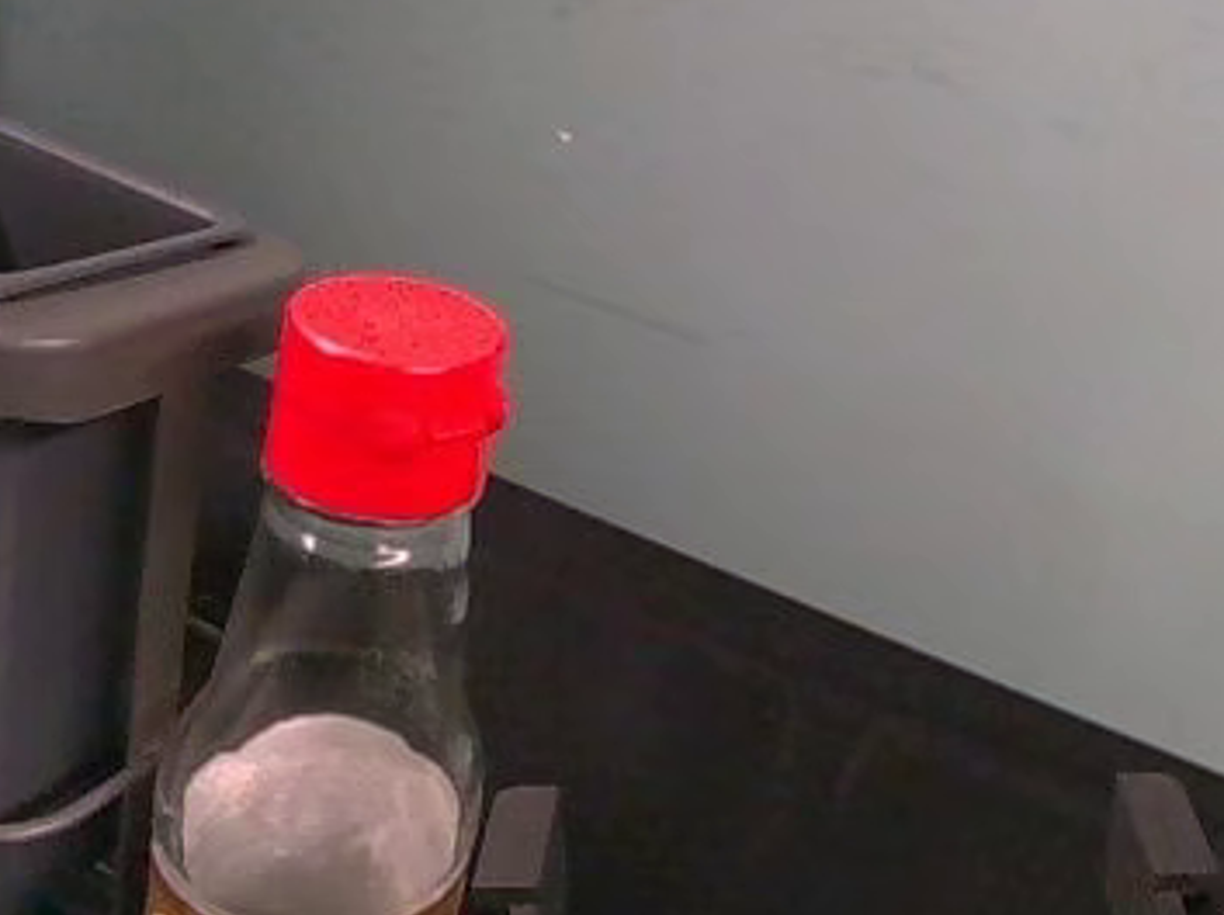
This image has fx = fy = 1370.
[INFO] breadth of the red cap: 2.9 centimetres
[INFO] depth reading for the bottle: 18.5 centimetres
